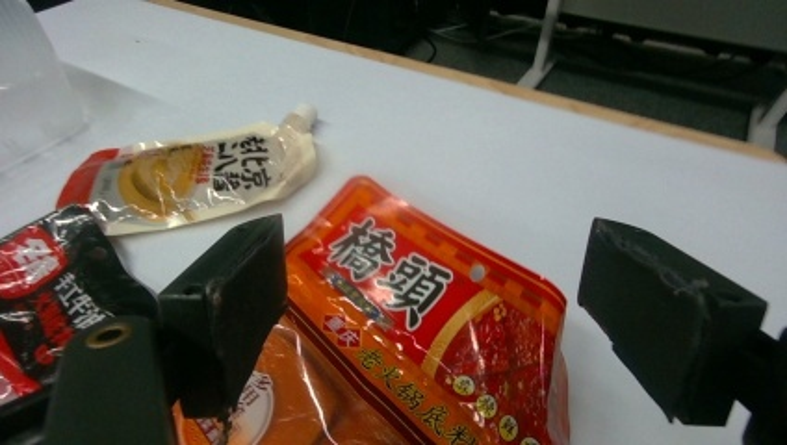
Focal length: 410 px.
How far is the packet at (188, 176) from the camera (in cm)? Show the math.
Real span ≈ 15.7 cm
Edges: (58, 206), (313, 149)
Span in pixels = √((313 - 58)² + (206 - 149)²) = 261 px
Distance = focal length × real span / span in pixels = 410 × 15.7 / 261 = 24.7 cm
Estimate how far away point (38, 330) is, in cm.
19.0
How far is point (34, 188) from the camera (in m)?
0.280
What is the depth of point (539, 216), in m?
0.247
